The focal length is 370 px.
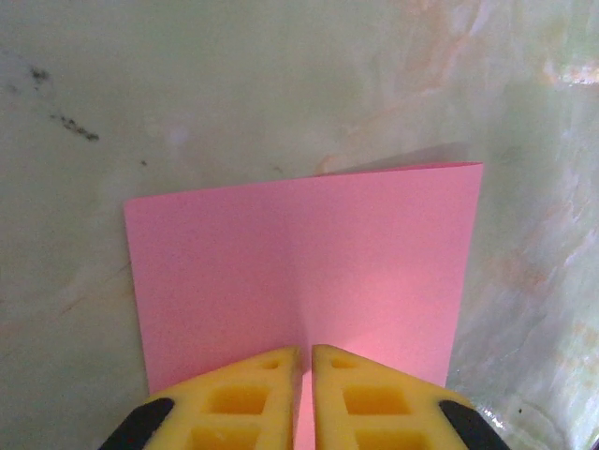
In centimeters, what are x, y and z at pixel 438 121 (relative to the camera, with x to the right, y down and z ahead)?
(3.9, -2.9, 10.3)

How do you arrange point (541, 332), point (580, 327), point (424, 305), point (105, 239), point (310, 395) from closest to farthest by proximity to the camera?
point (105, 239) < point (310, 395) < point (424, 305) < point (541, 332) < point (580, 327)

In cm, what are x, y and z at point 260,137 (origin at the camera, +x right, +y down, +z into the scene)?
(-0.8, -1.7, 7.3)

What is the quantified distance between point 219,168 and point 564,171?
16.3 centimetres

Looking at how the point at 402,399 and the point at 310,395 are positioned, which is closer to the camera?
the point at 402,399

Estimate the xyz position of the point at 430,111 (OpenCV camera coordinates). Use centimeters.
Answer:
(3.6, -3.1, 10.0)

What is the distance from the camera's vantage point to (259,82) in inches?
2.75

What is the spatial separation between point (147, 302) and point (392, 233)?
0.064 m

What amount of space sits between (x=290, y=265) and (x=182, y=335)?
0.027 meters

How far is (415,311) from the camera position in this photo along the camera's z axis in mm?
117

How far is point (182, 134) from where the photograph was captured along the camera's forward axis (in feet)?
0.210

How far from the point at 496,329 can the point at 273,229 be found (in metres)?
0.131

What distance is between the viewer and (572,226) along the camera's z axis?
0.184m

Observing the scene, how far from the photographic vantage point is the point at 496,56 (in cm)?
11.2

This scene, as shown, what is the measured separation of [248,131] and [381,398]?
0.189 feet

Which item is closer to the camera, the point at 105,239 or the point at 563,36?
the point at 105,239

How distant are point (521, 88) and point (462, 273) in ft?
0.217

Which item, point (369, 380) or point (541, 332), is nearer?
point (369, 380)

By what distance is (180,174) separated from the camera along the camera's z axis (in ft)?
0.215

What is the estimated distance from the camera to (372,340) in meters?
0.108

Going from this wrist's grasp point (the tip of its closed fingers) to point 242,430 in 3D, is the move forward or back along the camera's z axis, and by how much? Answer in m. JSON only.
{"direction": "back", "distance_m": 0.037}

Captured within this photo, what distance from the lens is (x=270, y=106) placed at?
7.2 centimetres

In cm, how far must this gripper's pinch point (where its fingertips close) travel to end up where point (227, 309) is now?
2.7

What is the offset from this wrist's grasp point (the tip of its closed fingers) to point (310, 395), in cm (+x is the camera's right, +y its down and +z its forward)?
(0.2, 1.4, 0.0)

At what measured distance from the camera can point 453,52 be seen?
0.327 ft

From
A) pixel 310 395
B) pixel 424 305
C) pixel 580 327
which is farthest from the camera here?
pixel 580 327

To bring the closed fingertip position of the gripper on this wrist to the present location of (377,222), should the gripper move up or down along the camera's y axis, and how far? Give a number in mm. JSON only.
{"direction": "up", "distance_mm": 30}
